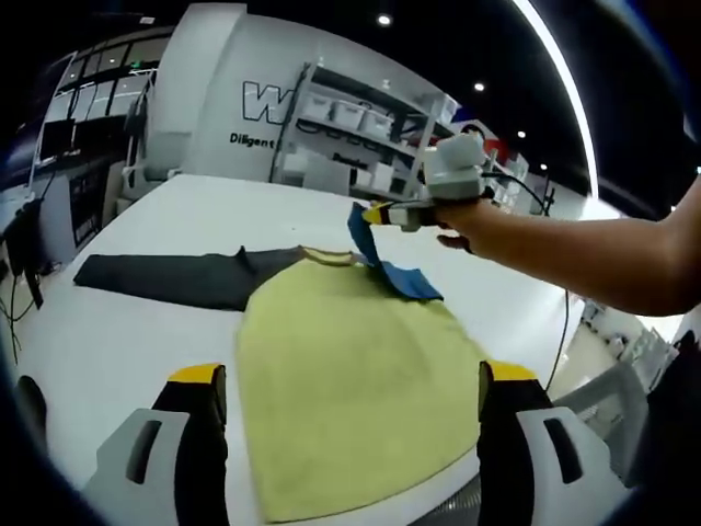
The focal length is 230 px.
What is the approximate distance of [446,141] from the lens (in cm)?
21.6

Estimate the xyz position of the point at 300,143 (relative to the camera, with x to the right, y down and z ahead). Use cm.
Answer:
(-63.6, -138.2, 238.5)

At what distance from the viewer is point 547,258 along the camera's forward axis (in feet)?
0.553

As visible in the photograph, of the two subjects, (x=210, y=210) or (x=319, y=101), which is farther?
(x=319, y=101)

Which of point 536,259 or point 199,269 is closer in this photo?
point 536,259

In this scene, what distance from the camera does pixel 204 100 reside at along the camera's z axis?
4.774 ft

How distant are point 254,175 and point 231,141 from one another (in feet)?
1.636

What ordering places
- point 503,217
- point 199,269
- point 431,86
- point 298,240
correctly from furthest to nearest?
1. point 431,86
2. point 298,240
3. point 199,269
4. point 503,217

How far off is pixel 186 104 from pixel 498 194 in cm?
488.3

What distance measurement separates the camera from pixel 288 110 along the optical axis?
6.940 ft

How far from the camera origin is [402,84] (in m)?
2.476

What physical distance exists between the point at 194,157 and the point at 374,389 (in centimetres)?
273.7

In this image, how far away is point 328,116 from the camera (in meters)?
1.966

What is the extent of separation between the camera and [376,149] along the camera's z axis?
9.347 feet

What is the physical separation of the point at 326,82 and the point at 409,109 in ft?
3.290

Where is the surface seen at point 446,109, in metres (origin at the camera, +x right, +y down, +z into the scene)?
(1.172, -1.987, 2.365)

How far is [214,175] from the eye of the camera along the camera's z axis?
2.104m

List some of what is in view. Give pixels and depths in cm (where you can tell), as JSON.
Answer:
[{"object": "white table", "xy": [131, 329]}, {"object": "garment", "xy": [345, 378], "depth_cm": 22.5}, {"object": "blue sleeve", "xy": [394, 269], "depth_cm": 51.0}]
